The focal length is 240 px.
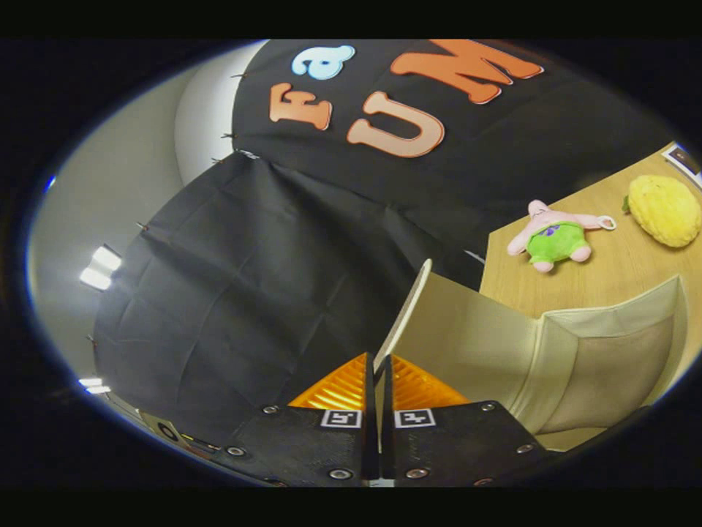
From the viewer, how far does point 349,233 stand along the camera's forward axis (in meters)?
0.92

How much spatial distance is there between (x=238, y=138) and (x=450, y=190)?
0.95 metres

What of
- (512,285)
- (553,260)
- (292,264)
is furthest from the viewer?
(292,264)

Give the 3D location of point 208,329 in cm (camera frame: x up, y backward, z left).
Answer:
(-22.7, -62.8, 45.5)

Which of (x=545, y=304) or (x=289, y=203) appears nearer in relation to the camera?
(x=545, y=304)

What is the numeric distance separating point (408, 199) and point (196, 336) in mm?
936

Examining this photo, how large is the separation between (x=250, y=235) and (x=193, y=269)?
241mm

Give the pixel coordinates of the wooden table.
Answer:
(629, 271)

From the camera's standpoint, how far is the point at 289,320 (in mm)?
722

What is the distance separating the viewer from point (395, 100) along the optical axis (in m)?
0.56

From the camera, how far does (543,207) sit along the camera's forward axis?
40.5 centimetres

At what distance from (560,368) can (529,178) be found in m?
0.67

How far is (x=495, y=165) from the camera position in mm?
587

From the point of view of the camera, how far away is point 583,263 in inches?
11.00

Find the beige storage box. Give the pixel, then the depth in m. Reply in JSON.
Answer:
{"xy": [563, 358], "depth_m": 0.170}

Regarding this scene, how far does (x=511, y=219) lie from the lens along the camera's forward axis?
722 millimetres

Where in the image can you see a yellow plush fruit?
(665, 211)

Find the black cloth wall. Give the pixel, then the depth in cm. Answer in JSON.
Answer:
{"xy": [256, 293], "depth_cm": 72.0}

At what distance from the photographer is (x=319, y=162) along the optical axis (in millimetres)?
892

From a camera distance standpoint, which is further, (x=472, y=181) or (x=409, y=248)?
(x=409, y=248)

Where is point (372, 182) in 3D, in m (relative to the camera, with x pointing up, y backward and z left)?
(0.363, -0.887, -0.077)
